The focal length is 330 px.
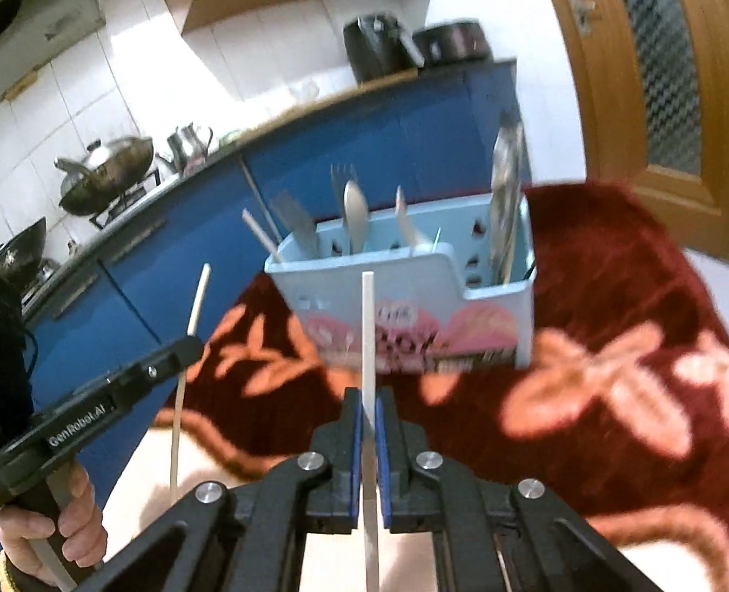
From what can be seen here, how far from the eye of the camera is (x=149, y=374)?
0.15m

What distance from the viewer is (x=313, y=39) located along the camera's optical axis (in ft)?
3.54

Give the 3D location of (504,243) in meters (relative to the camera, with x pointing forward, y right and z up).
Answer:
(0.216, 0.098, 0.038)

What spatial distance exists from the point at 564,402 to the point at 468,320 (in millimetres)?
88

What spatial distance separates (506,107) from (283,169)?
40.50 inches

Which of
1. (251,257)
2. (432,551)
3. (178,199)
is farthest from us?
(251,257)

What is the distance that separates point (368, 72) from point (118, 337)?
1.17 m

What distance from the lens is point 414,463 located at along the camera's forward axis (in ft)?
0.25

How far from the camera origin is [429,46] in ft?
3.51

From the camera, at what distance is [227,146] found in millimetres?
617

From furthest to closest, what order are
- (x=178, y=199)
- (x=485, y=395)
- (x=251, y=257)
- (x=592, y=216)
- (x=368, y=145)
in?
(x=368, y=145)
(x=251, y=257)
(x=178, y=199)
(x=592, y=216)
(x=485, y=395)

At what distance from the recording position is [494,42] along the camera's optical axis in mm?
1073

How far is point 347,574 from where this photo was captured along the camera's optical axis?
0.14 metres

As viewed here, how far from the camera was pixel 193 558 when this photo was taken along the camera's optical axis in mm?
41

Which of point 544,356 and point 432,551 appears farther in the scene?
point 544,356

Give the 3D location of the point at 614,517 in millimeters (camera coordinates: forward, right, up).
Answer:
(110, 137, -119)

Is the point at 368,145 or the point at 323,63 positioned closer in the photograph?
the point at 368,145

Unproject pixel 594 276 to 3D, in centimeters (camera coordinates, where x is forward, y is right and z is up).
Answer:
(25.6, 21.4, 2.1)

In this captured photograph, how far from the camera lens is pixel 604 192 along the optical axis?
1.142ft

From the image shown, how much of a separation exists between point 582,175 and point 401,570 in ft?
5.23

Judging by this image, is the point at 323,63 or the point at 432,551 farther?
the point at 323,63

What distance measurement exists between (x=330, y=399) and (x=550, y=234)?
29.3 centimetres

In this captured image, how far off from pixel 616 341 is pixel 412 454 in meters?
0.24
